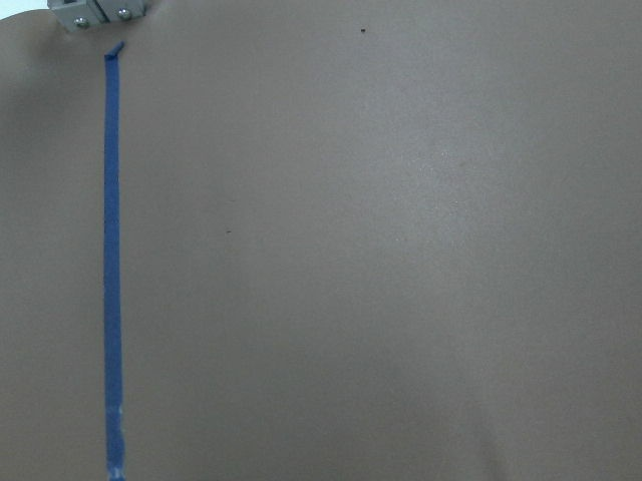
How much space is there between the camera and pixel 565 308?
256 millimetres

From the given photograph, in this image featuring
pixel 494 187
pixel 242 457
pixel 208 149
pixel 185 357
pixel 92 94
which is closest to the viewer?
pixel 242 457

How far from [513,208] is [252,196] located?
0.526ft

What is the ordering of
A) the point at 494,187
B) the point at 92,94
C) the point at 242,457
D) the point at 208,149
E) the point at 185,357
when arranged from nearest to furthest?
the point at 242,457 < the point at 185,357 < the point at 494,187 < the point at 208,149 < the point at 92,94

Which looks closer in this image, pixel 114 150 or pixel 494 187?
pixel 494 187

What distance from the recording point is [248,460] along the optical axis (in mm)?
241

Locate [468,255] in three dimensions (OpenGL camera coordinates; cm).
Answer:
(8.6, -0.9, -27.1)

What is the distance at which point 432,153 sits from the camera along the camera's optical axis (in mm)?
296

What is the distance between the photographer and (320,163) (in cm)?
30.0

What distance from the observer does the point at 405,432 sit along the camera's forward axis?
240mm

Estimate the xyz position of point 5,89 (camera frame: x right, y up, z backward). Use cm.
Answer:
(-23.6, 11.1, -34.4)

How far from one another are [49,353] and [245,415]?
0.123 m

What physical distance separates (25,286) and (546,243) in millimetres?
315

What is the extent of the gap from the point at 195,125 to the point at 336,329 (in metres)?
0.170

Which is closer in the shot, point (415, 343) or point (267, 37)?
point (415, 343)

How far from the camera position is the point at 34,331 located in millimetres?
275

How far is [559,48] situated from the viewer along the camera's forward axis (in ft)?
1.040

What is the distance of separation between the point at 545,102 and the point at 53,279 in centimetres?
33.2

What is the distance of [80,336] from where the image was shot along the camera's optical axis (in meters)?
0.272

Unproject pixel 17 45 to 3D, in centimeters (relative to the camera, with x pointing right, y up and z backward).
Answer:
(-23.7, 15.0, -35.8)

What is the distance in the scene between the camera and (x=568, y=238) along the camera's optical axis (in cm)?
26.9

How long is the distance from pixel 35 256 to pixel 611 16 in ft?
1.378

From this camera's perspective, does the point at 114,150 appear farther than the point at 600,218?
Yes
